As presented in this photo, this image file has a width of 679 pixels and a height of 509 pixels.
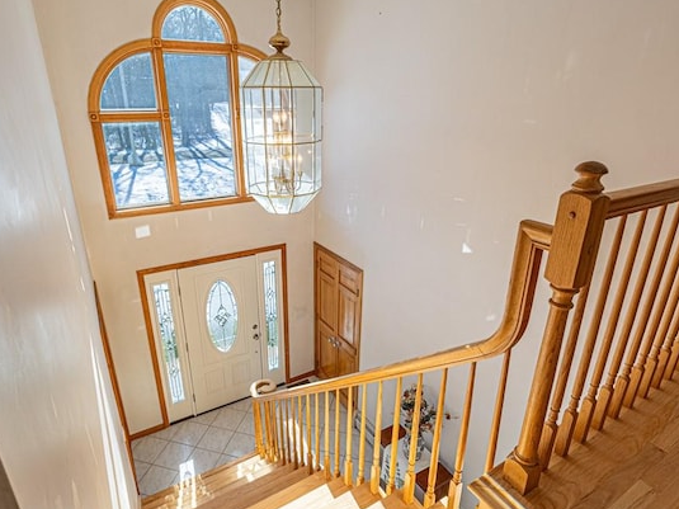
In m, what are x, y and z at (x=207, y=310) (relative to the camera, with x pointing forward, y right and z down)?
(5.45, -1.53, 0.65)

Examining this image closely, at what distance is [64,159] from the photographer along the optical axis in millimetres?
3781

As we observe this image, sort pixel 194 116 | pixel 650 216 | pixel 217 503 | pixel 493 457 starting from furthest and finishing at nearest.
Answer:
pixel 194 116, pixel 217 503, pixel 650 216, pixel 493 457

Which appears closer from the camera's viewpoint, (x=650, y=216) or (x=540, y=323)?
(x=650, y=216)

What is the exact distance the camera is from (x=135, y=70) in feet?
14.2

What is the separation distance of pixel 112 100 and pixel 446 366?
406cm

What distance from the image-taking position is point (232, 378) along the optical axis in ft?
19.2

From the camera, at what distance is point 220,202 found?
5.06 metres

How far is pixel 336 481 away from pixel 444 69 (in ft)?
9.79

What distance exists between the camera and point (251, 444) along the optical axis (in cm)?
524

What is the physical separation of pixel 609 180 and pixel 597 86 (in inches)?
20.4

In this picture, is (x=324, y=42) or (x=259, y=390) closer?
(x=259, y=390)

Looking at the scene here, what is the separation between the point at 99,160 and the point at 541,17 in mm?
3784

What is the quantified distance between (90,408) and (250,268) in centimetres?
370

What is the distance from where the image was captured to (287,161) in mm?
3071

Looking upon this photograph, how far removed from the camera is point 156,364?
17.2 feet

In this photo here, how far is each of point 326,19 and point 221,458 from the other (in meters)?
4.73

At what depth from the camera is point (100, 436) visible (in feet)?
6.78

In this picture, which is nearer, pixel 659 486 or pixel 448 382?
pixel 659 486

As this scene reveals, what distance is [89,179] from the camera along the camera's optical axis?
4.34m

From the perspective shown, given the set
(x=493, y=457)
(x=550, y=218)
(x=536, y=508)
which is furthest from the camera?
(x=550, y=218)

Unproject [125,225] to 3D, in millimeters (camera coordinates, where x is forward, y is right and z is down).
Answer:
(4641, -2092, -283)

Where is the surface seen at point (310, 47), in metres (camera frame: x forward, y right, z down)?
(5.03, -0.31, -2.21)
